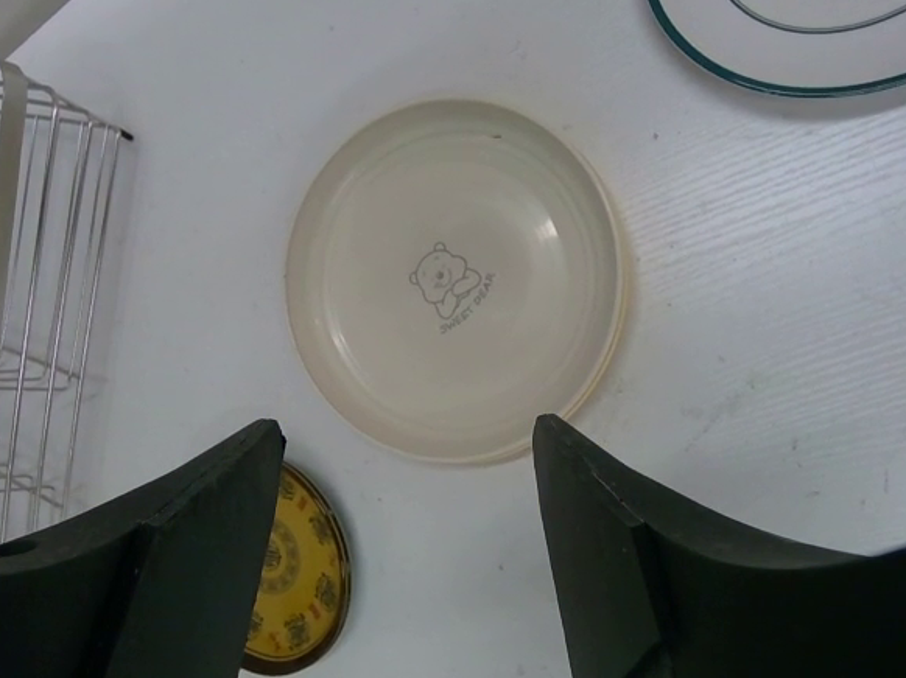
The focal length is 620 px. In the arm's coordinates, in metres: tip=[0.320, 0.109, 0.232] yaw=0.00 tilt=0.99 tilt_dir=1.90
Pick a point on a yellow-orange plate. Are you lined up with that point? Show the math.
Yellow-orange plate: at (302, 602)
Going straight down, the gripper lands at: (580, 397)
Gap right in the image ~ -0.188 m
Gap up in the image ~ -0.139 m
Image right, in the arm's axes = (cos(yaw), sin(yaw)) = (cos(0.00), sin(0.00)) = (1.000, 0.000)
Image up, in the arm's axes = (-sin(yaw), cos(yaw)) = (0.000, 1.000)
Move = gap right * image right + gap up * image up = -0.188 * (1.000, 0.000) + (-0.139) * (0.000, 1.000) = (-0.188, -0.139) m
New position = tip + move = (0.320, 0.109) + (-0.188, -0.139) = (0.132, -0.030) m
Length of the move = sqrt((-0.188)**2 + (-0.139)**2) = 0.234 m
Lined up (within 0.02 m)? 0.234 >= 0.02, so no
